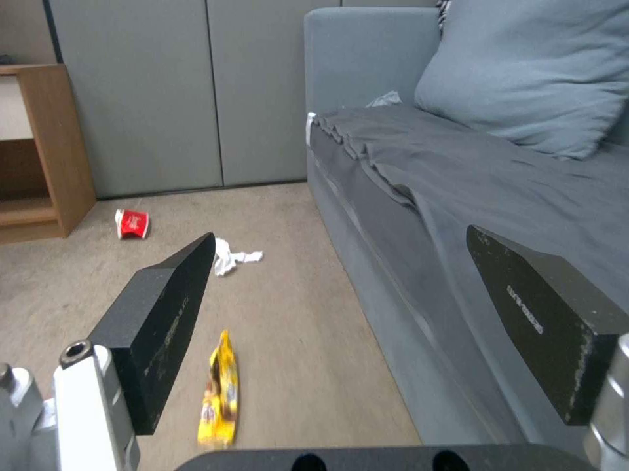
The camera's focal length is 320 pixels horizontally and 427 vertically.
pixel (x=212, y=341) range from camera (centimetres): 67.5
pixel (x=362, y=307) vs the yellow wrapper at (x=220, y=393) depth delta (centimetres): 20.2
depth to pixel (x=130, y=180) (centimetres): 130.2
